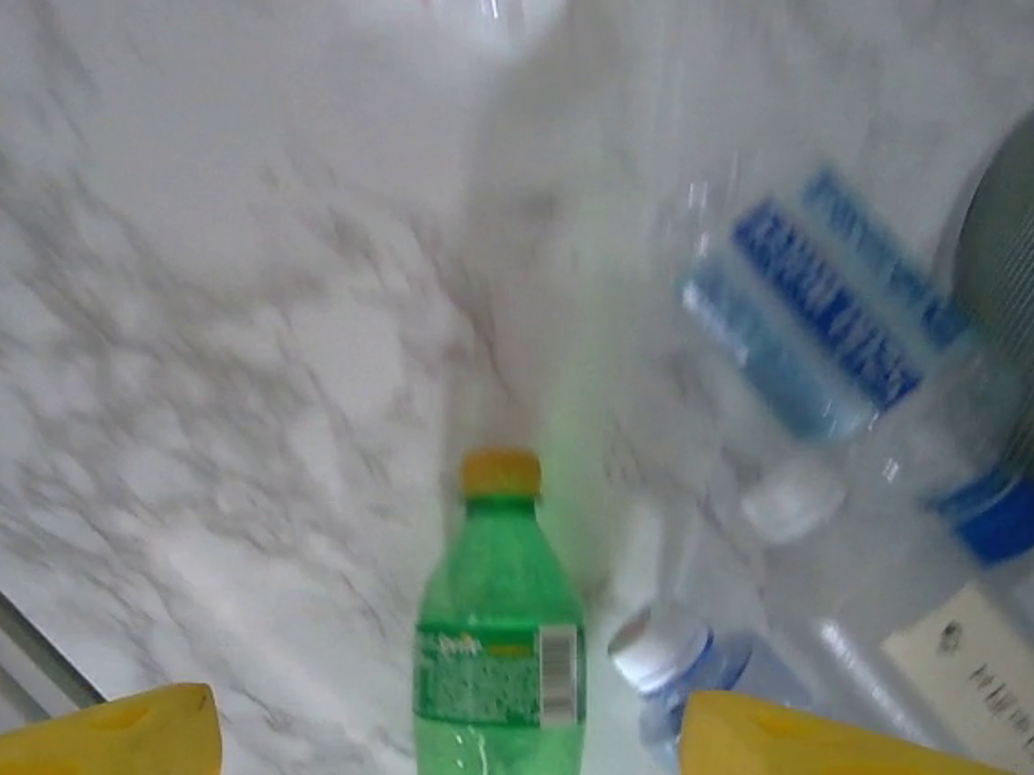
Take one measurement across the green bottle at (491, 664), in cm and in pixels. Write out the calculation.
Actual span ≈ 5.7 cm
Opposite edges: (414, 664), (584, 664)
Span in the image = 584 - 414 = 170 px
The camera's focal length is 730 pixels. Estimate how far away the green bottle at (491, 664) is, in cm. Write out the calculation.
Distance from the camera = focal length · actual span / span in the image = 730 · 5.7 / 170 = 24.5 cm
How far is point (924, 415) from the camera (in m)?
0.224
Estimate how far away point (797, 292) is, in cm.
22.8
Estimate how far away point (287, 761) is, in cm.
29.1
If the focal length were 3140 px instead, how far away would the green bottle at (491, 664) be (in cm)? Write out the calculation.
Distance from the camera = focal length · actual span / span in the image = 3140 · 5.7 / 170 = 105.3 cm
